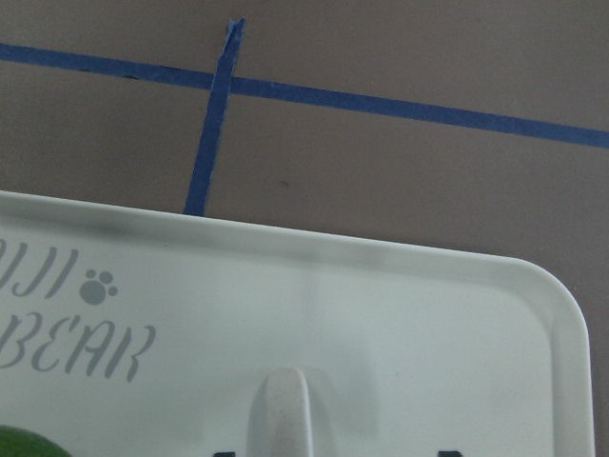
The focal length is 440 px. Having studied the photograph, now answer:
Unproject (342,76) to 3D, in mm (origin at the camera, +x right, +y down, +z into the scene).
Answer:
(20, -83, 238)

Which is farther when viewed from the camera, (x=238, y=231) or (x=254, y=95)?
(x=254, y=95)

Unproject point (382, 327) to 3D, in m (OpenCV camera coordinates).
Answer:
(0.035, 0.043, 0.199)

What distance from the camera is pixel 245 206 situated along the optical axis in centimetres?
21.4

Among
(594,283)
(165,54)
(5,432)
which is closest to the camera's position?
(5,432)

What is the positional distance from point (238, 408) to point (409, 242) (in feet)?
0.35

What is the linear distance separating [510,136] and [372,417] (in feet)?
0.52

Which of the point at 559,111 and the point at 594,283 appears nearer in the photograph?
the point at 594,283

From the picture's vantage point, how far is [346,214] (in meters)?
0.22

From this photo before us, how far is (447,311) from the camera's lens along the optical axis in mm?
203

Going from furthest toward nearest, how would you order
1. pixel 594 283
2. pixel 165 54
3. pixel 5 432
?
pixel 165 54, pixel 594 283, pixel 5 432

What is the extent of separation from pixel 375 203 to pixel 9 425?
7.28 inches

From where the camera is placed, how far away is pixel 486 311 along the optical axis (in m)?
0.20

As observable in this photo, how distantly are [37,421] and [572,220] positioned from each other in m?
0.26

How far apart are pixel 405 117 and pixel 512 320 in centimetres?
11.3

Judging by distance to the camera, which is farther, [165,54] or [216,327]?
[165,54]

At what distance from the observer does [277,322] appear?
197 mm

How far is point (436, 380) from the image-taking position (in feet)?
0.64

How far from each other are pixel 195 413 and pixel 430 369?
103mm

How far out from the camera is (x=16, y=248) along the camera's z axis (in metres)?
0.20

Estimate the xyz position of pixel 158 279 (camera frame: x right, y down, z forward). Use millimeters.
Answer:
(-66, 22, 199)

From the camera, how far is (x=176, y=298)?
0.649 ft

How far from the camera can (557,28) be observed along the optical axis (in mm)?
255
